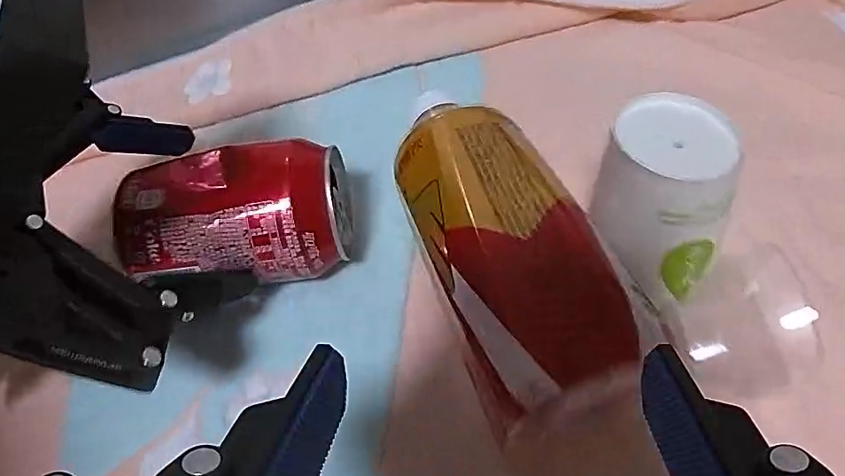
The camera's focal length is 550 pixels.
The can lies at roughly 22 centimeters from the camera.
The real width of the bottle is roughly 6 centimeters.
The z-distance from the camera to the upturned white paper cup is 19 centimeters.
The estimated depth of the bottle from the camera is 18 centimeters.
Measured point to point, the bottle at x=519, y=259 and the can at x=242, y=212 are 12 centimeters apart.
